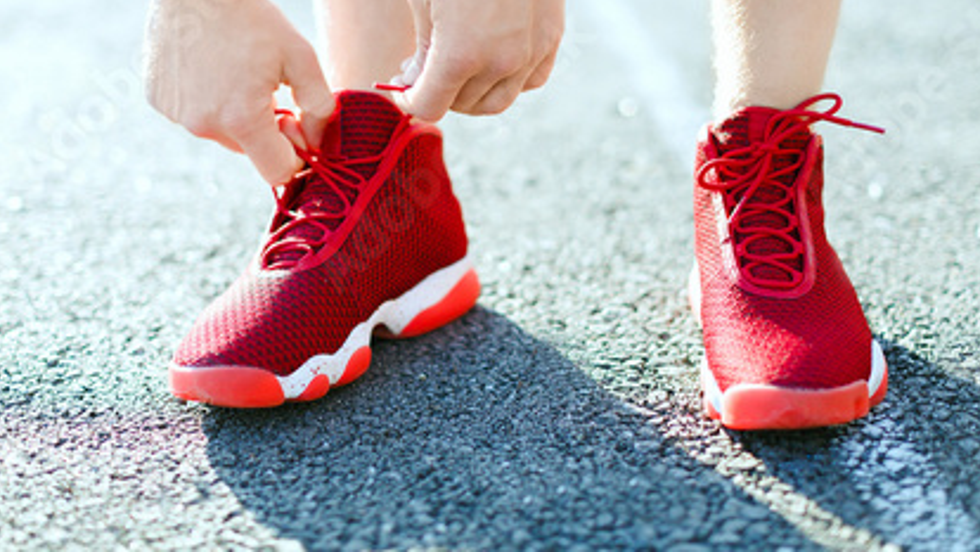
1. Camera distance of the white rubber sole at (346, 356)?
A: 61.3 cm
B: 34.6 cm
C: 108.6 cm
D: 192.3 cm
C
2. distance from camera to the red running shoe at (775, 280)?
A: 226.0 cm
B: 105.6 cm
B
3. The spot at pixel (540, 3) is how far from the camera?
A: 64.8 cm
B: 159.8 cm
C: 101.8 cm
C
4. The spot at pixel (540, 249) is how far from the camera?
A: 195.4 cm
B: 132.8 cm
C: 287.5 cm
B
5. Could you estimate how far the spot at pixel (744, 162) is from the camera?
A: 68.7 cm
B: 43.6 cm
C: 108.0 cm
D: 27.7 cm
C
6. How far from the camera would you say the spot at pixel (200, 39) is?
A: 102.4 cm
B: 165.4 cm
A
